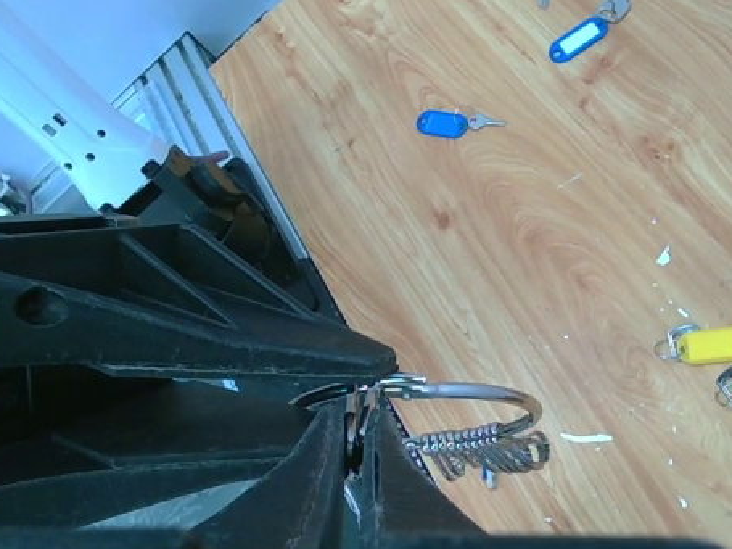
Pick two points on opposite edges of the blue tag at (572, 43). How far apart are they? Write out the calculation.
Actual size ≈ 5.0 cm
Opposite edges: (552, 57), (607, 21)
Size in pixels = √((607 − 552)² + (57 − 21)²) = 66 px
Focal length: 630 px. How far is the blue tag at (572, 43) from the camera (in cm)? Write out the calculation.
Depth = focal length × actual size ÷ size in pixels = 630 × 5.0 ÷ 66 = 47.7 cm
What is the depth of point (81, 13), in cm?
66.0
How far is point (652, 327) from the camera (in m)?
0.430
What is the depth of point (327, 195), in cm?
58.0
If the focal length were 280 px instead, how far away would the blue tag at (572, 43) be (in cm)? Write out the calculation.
Depth = focal length × actual size ÷ size in pixels = 280 × 5.0 ÷ 66 = 21.2 cm
